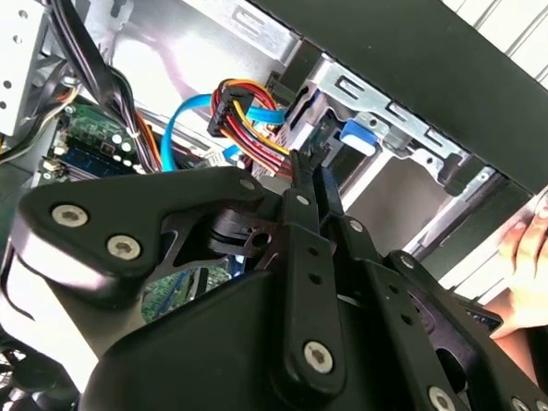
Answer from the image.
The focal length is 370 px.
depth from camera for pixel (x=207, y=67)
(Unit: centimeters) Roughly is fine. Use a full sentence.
In this image, the depth of pixel (x=207, y=67) is roughly 31cm.
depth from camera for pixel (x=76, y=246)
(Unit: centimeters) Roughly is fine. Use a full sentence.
In this image, the depth of pixel (x=76, y=246) is roughly 7cm.
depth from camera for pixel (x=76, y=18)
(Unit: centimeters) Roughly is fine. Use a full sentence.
In this image, the depth of pixel (x=76, y=18) is roughly 17cm.
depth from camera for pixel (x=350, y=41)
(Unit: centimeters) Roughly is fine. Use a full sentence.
In this image, the depth of pixel (x=350, y=41) is roughly 13cm.
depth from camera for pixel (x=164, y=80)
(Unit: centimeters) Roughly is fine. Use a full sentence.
In this image, the depth of pixel (x=164, y=80) is roughly 31cm.
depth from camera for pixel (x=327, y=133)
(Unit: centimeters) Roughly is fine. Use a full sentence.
In this image, the depth of pixel (x=327, y=133) is roughly 18cm.
